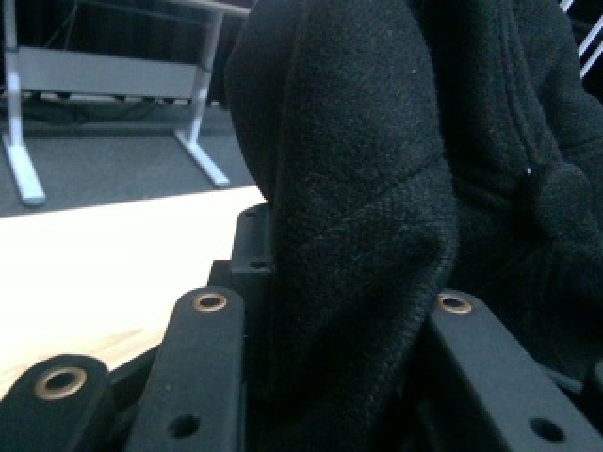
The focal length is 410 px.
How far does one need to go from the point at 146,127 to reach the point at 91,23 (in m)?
0.503

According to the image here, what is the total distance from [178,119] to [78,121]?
0.523 meters

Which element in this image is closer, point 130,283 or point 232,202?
point 130,283

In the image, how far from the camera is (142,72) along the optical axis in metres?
1.631

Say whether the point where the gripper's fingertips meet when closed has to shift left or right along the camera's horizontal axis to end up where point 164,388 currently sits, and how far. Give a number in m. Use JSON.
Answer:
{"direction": "left", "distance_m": 0.019}

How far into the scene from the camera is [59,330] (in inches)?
13.76

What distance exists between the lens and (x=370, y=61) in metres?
0.073

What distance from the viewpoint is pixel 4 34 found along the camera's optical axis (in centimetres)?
122.7

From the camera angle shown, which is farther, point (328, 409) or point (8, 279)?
point (8, 279)

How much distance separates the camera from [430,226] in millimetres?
72

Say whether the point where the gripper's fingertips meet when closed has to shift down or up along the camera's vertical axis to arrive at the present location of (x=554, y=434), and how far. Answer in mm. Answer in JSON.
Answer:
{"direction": "down", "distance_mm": 18}

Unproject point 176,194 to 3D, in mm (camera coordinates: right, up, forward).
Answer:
(-510, 126, 1623)

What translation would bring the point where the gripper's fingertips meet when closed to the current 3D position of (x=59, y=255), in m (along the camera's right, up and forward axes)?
(-0.260, -0.024, 0.303)

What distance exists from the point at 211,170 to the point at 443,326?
1.805 meters

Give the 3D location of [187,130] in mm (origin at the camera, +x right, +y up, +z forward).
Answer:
(-555, 461, 1944)

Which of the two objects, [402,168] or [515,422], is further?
[402,168]

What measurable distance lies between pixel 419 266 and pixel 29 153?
5.971 feet

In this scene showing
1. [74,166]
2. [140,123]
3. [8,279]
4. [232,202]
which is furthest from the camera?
[140,123]

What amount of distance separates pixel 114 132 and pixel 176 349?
6.672 ft

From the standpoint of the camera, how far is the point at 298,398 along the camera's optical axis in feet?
0.250

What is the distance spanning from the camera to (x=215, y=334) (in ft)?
0.214

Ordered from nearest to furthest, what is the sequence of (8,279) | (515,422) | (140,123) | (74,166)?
(515,422)
(8,279)
(74,166)
(140,123)

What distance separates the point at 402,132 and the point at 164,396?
57mm

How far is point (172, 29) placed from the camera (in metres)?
1.906

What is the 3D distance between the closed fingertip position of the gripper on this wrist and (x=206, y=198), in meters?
0.510

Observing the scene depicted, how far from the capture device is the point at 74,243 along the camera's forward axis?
0.437 m

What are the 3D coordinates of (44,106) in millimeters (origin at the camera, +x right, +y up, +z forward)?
(-1208, 562, 1819)
